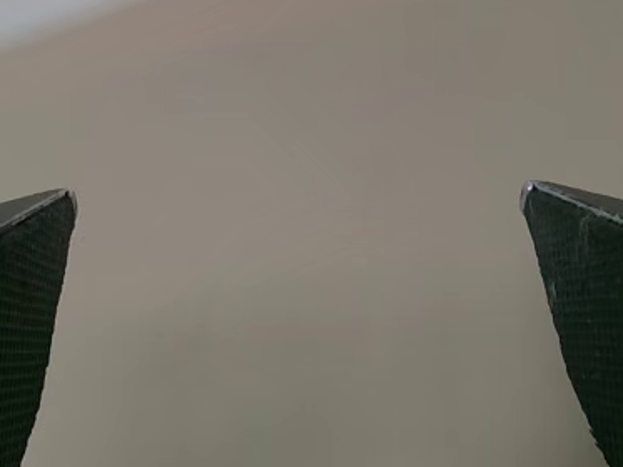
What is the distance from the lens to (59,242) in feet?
0.314

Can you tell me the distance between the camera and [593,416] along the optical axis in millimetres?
92

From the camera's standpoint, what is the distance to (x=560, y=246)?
9.7cm

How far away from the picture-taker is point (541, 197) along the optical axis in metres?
0.101

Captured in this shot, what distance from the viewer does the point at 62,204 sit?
3.79 inches

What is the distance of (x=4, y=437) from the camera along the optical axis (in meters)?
0.073

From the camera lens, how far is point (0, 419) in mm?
72

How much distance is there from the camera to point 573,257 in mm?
93

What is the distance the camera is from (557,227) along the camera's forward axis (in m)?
0.098
